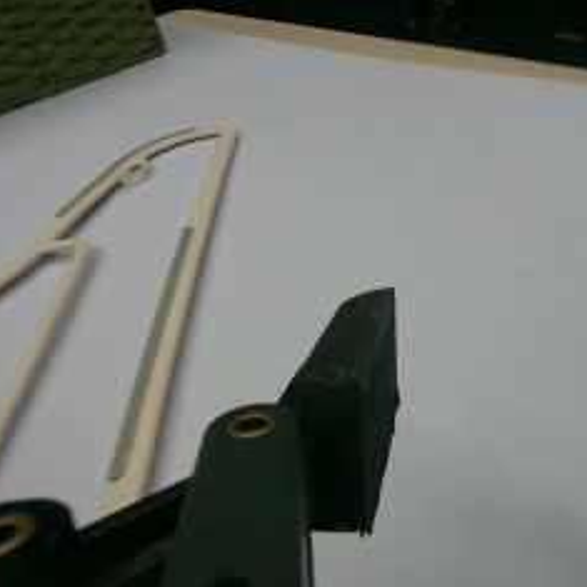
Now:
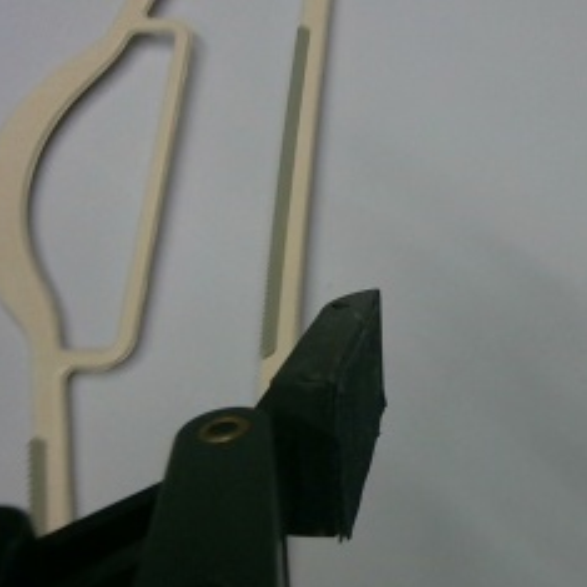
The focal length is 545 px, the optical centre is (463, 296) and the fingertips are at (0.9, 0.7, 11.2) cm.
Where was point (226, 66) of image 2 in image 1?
[118, 264]
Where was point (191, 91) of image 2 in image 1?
[83, 285]
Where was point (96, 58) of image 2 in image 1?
[0, 274]
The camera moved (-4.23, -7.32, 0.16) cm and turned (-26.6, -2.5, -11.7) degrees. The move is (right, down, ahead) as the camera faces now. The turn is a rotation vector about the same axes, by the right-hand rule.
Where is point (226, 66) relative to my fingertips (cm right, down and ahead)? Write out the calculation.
Same point in image 1: (118, 264)
Lens distortion: small
Corrected for the turn = (118, 264) rotated by (26.6, 2.5, 11.7) degrees = (135, -96)
Disparity in y = -96 - 66 = -162 px
Pixels from centre = -96 - 296 = -392 px
Depth = (focal length * move down - pixels from centre * move ahead) / disparity = (545 * (-7.32) - (-392) * 0.16) / (-162) = (-3989.4 - (-62.72)) / (-162) = -3926.68 / (-162) = 24.2 cm
Right of the camera ~ -10.7 cm
Down from the camera ~ -10.4 cm
Offset = (right, down, depth) - fingertips = (-10.7, -10.4, 24.2) - (0.9, 0.7, 11.2) = (-11.6, -11.1, 13.0) cm
Between the fingers? no
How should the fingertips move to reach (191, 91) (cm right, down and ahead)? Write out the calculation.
Same point in image 1: (83, 285)
Lens distortion: small
Corrected for the turn = (83, 285) rotated by (26.6, 2.5, 11.7) degrees = (98, -76)
Disparity in y = -76 - 91 = -167 px
Pixels from centre = -76 - 296 = -372 px
Depth = (focal length * move down - pixels from centre * move ahead) / disparity = (545 * (-7.32) - (-372) * 0.16) / (-167) = (-3989.4 - (-59.52)) / (-167) = -3929.88 / (-167) = 23.5 cm
Right of the camera ~ -11.9 cm
Down from the camera ~ -8.9 cm
Offset = (right, down, depth) - fingertips = (-11.9, -8.9, 23.5) - (0.9, 0.7, 11.2) = (-12.8, -9.6, 12.3) cm
Between the fingers? no
